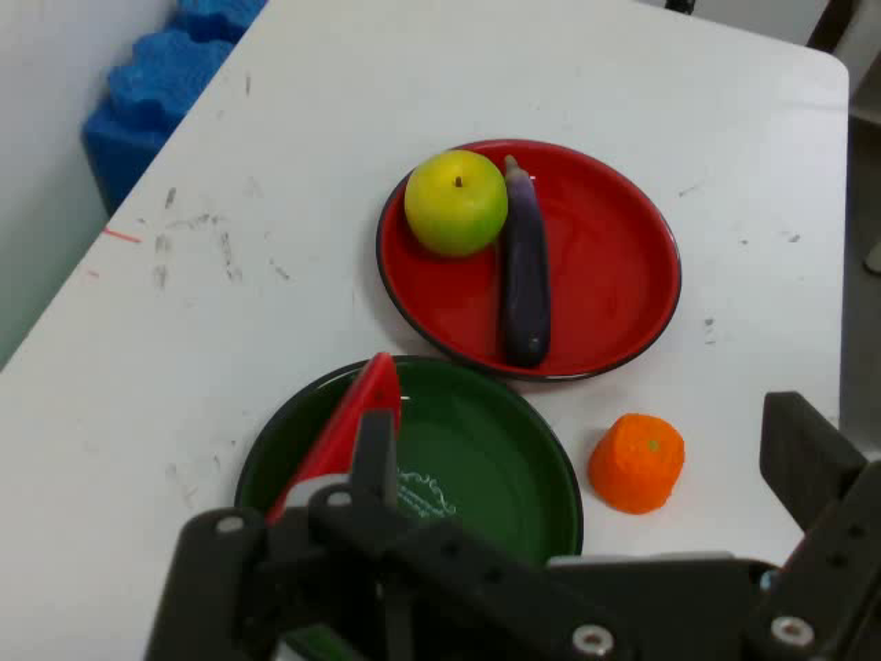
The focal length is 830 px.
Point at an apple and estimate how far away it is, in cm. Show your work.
Pixel: (457, 193)
Edges: (456, 150), (456, 256)
Size in the image = 256 - 150 = 106 px
Real size ≈ 8.4 cm
Distance from the camera = focal length * real size / size in the image = 830 * 8.4 / 106 = 65.8 cm
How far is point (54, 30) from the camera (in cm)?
76.5
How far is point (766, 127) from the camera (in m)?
0.81
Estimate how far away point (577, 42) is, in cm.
85.8
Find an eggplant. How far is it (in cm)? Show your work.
Pixel: (525, 244)
Edges: (504, 261), (547, 261)
Size in the image = 547 - 504 = 43 px
Real size ≈ 3.3 cm
Distance from the camera = focal length * real size / size in the image = 830 * 3.3 / 43 = 63.7 cm
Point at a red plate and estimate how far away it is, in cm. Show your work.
Pixel: (613, 258)
Edges: (377, 259), (677, 259)
Size in the image = 677 - 377 = 300 px
Real size ≈ 24.0 cm
Distance from the camera = focal length * real size / size in the image = 830 * 24.0 / 300 = 66.4 cm
